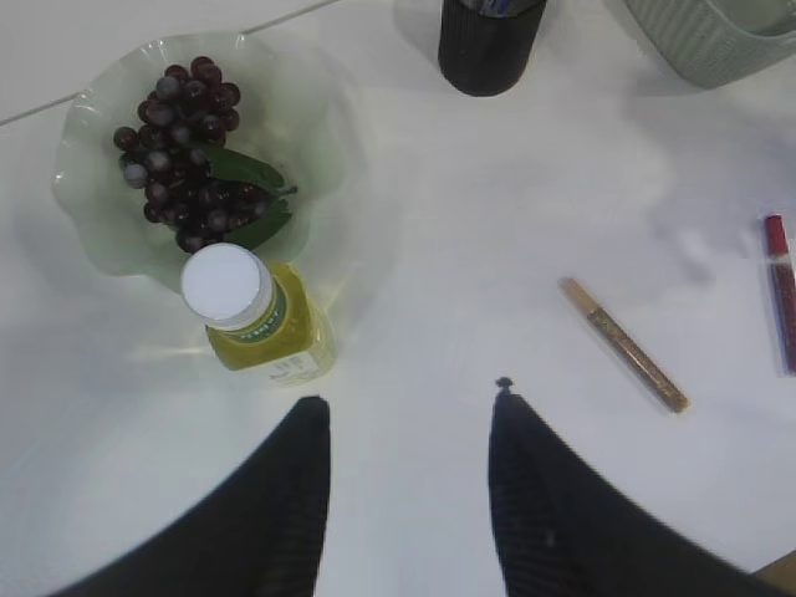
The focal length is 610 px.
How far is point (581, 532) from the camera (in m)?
0.074
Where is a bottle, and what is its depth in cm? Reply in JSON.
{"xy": [258, 314], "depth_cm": 30.4}
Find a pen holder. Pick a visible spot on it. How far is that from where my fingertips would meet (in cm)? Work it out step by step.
Where the fingertips would meet: pixel (409, 439), depth ≈ 12.0 cm
Pen holder: pixel (485, 50), depth ≈ 48.7 cm
Ahead = object depth − fingertip depth = 48.7 − 12.0 = 36.7 cm
Right of the fingertips ≈ 6.7 cm
Down from the fingertips ≈ -21.2 cm
Distance = √(ahead² + right² + down²) = √(36.7² + 6.7² + (-21.2)²) = 42.9 cm
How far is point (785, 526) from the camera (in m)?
0.452
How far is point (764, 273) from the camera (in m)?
0.505
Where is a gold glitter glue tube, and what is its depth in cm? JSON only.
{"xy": [587, 305], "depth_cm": 48.8}
